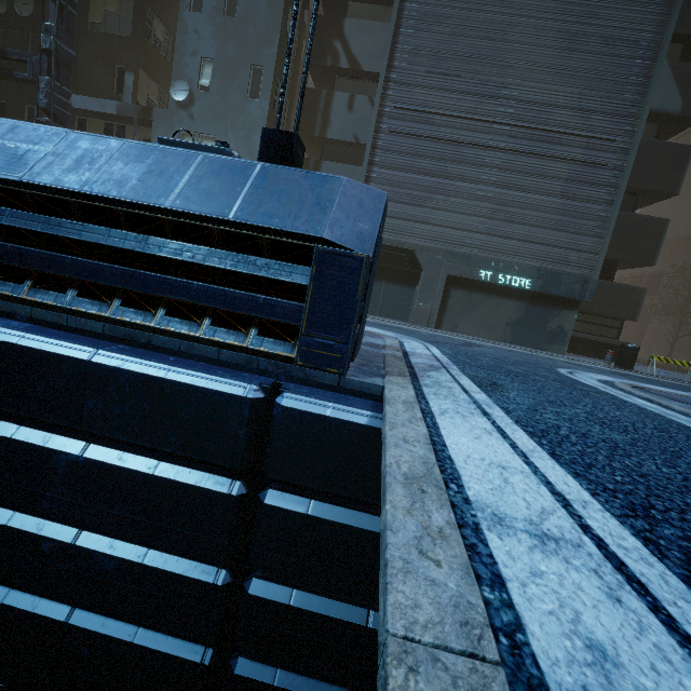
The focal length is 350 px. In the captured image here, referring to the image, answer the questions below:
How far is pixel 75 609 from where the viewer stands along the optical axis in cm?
364

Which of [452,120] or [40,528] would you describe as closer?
[40,528]

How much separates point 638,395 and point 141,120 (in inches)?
807

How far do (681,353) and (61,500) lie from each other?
42.3 metres

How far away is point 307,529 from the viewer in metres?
3.13

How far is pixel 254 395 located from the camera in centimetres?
305

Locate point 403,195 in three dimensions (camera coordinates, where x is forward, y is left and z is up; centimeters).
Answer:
(1316, -220, 569)

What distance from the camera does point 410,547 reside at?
1147 millimetres

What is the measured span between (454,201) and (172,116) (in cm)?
1281

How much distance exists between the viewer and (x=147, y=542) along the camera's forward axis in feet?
11.6

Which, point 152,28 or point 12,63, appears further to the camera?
point 152,28

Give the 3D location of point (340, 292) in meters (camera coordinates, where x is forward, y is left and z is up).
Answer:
(3.25, 0.05, 0.50)

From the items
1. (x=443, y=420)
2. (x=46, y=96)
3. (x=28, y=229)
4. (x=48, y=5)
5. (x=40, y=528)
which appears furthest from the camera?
(x=48, y=5)

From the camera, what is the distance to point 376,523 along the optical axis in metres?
3.10

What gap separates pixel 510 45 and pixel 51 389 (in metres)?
16.4

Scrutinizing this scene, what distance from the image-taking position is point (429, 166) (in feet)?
42.4

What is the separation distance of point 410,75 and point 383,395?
14.1 metres

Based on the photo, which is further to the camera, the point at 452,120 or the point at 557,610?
the point at 452,120

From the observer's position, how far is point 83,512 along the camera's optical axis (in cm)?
338

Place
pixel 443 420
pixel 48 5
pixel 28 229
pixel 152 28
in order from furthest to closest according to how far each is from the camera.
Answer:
pixel 152 28, pixel 48 5, pixel 28 229, pixel 443 420

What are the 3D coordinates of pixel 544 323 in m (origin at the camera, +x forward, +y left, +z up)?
(13.41, -7.73, 0.86)

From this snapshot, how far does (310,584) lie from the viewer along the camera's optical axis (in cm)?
341

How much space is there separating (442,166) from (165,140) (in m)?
10.7
